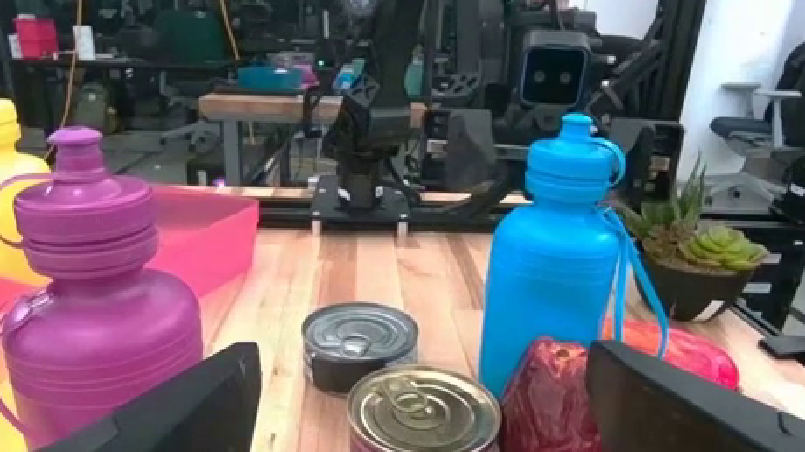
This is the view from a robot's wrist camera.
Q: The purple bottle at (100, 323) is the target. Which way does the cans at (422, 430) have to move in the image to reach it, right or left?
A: left
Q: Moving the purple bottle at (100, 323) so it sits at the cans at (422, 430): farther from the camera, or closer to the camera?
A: farther
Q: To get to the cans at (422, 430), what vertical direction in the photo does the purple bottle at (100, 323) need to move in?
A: down
